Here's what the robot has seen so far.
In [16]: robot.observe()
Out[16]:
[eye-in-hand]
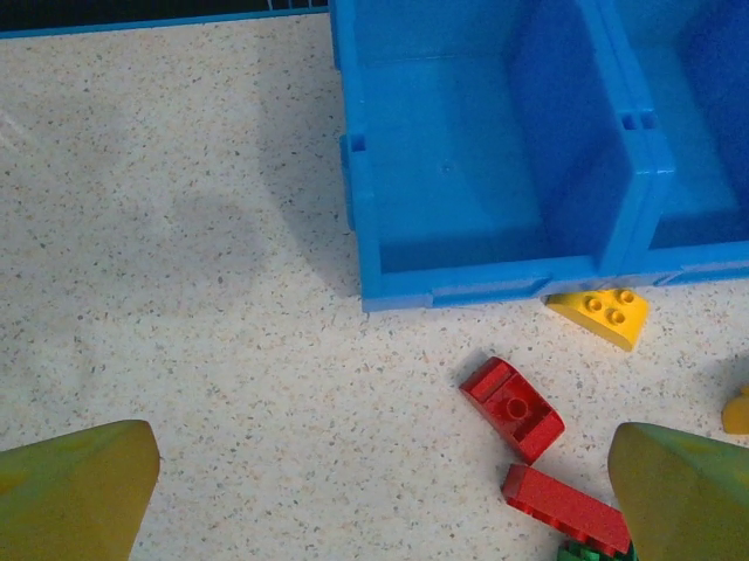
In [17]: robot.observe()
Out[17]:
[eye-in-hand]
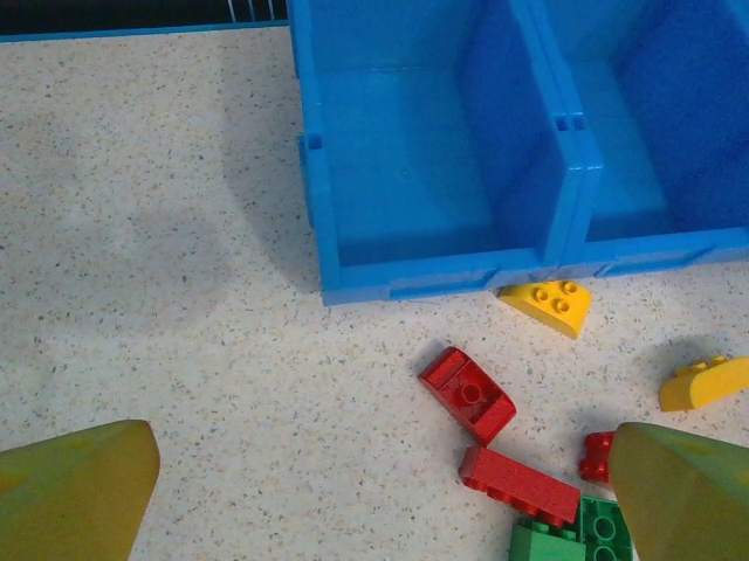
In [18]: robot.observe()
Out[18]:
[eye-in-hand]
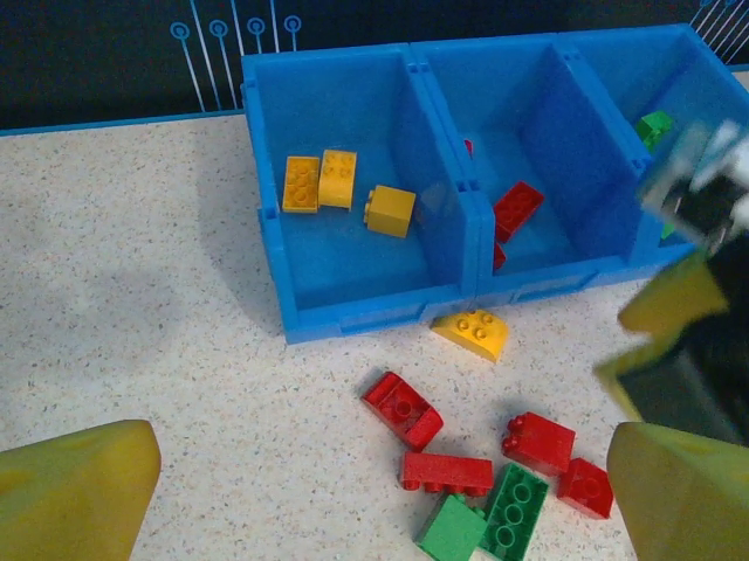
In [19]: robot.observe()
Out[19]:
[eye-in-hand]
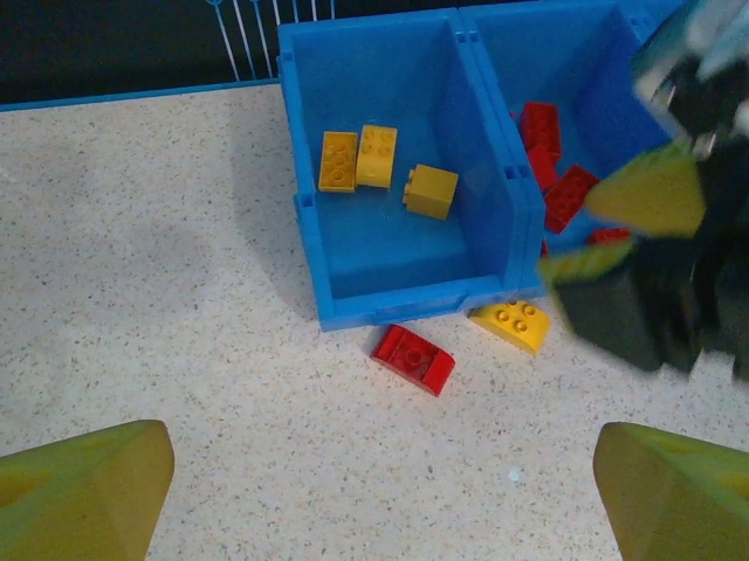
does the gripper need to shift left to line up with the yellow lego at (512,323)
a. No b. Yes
a.

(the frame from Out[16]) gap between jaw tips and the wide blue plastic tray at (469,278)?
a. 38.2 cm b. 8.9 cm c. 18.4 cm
c.

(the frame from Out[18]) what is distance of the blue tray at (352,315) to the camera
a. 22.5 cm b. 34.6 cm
b.

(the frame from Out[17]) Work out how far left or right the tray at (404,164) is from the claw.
Right 1.8 cm

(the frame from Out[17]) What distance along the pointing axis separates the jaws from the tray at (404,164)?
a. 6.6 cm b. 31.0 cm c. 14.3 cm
b.

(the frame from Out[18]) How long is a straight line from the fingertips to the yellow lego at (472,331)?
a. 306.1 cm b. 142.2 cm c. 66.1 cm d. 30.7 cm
d.

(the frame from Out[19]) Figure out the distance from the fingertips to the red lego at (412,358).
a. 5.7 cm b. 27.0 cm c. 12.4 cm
b.

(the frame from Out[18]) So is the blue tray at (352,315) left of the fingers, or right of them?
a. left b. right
a.

